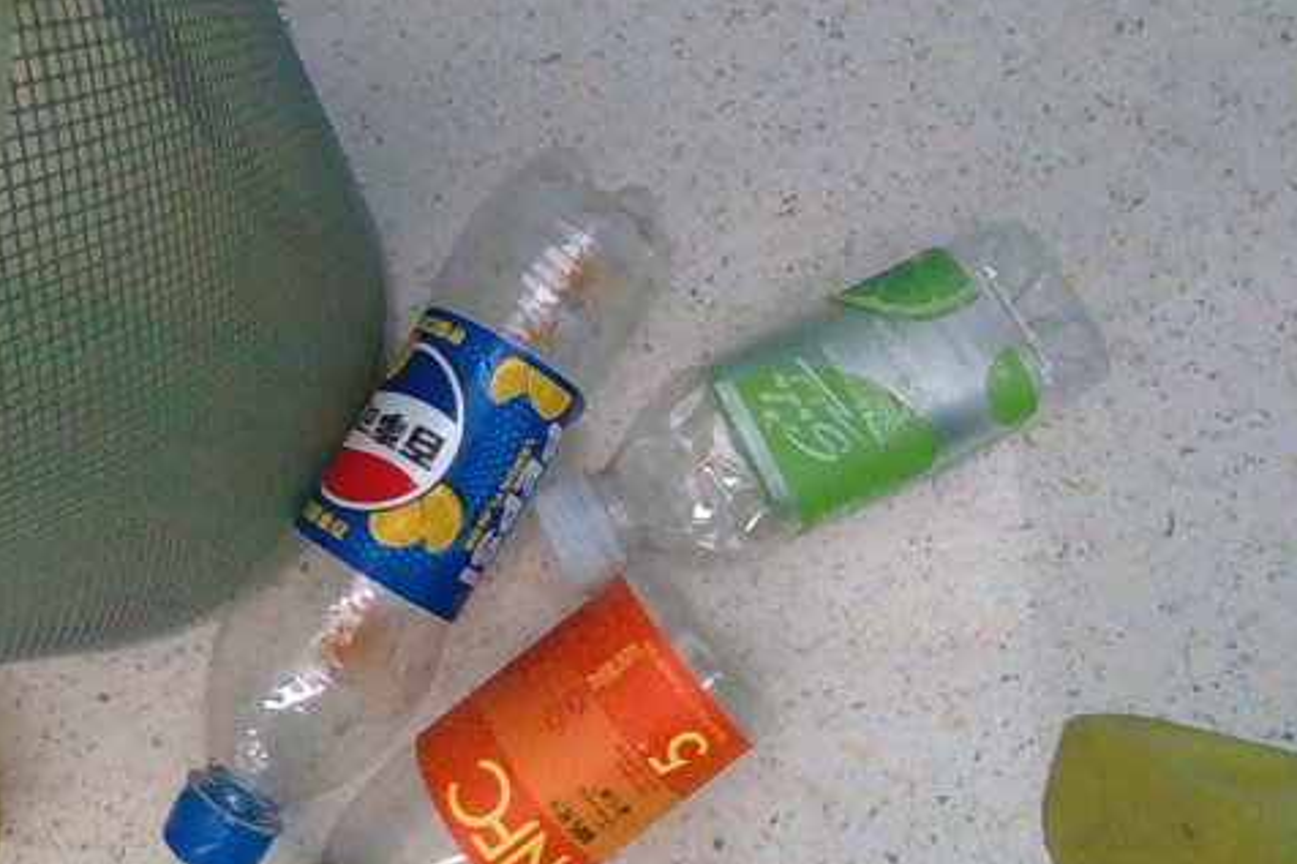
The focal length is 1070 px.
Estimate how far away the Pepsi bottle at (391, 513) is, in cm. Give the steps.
True size ≈ 5.4 cm
Edge pixels: (324, 473), (486, 570)
Size in the image = √((486 - 324)² + (570 - 473)²) = 189 px
Distance = focal length · true size / size in the image = 1070 · 5.4 / 189 = 30.6 cm
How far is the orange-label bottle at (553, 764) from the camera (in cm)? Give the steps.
True size ≈ 7.5 cm
Edge pixels: (455, 840), (686, 662)
Size in the image = √((686 - 455)² + (840 - 662)²) = 292 px
Distance = focal length · true size / size in the image = 1070 · 7.5 / 292 = 27.5 cm
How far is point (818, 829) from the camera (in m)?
0.316
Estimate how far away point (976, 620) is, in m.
0.324
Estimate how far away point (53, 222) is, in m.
0.150
